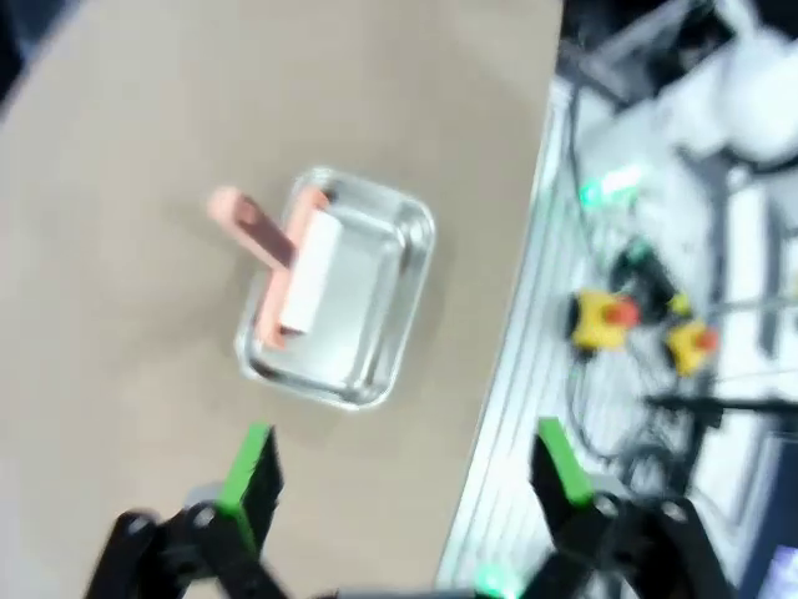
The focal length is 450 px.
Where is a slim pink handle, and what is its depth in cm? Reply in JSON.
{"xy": [231, 209], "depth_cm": 23.8}
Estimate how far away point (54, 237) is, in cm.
33.1
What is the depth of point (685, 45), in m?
1.67
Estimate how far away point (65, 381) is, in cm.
32.4
